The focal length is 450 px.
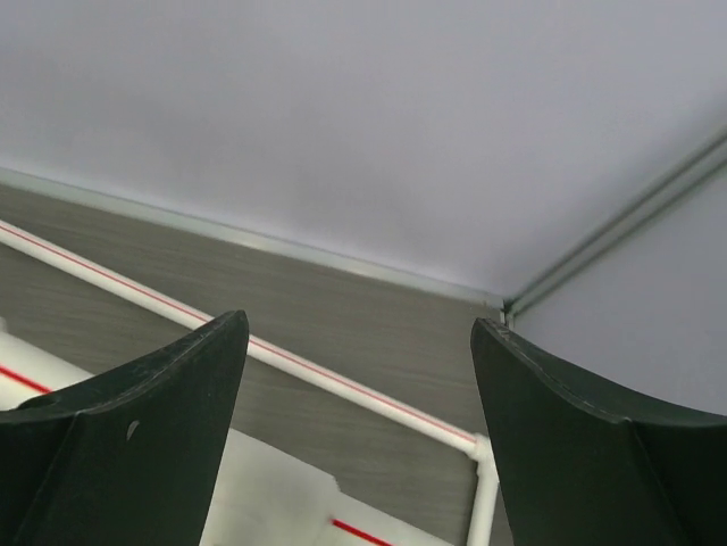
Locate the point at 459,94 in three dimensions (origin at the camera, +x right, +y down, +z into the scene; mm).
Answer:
(99, -187, 467)

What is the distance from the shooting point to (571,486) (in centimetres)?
7.7

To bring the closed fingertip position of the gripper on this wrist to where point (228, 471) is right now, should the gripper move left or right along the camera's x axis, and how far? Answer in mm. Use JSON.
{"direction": "left", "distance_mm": 47}

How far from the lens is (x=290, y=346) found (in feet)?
2.020

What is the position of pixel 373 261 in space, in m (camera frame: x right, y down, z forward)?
(0.013, -0.019, 0.730)

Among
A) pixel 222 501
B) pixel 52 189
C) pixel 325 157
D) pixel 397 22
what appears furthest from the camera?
pixel 52 189

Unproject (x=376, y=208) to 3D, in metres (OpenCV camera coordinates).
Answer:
(0.016, -0.090, 0.627)

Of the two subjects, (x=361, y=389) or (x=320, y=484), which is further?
(x=361, y=389)

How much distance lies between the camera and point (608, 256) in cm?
61.6

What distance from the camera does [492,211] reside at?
2.001ft

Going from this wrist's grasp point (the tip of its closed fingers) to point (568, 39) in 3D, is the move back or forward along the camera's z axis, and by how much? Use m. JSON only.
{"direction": "forward", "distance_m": 0.259}

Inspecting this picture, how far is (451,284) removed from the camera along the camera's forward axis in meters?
0.758

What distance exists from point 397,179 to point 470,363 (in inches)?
12.21

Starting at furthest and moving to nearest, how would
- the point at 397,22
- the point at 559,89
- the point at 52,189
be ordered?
the point at 52,189 > the point at 559,89 > the point at 397,22

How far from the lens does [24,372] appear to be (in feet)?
0.540

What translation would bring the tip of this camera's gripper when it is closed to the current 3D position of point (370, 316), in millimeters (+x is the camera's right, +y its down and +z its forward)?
(11, 49, 528)

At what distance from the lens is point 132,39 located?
0.449 m

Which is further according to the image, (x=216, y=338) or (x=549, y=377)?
(x=216, y=338)

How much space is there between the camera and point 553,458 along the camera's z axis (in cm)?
8.5

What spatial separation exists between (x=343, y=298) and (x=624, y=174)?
0.408m

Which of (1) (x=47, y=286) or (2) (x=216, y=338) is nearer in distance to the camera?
(2) (x=216, y=338)

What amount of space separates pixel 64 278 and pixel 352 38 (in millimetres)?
466

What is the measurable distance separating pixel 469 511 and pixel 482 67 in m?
0.531

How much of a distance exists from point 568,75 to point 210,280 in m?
0.507

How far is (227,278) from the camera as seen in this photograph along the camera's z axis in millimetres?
639

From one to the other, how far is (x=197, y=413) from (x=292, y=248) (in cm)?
60.0

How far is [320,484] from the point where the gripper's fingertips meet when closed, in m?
0.069
